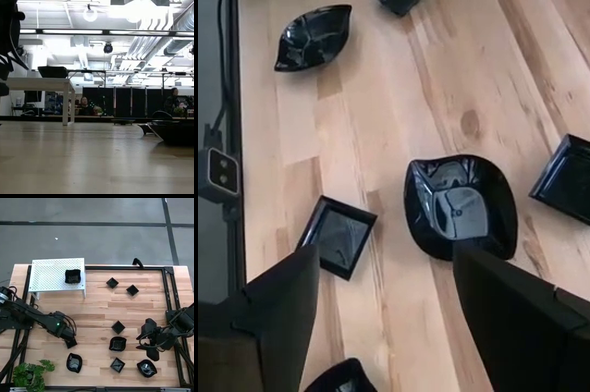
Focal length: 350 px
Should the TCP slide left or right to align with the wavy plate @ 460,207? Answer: right
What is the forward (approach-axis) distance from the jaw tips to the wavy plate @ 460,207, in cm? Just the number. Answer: 16.9
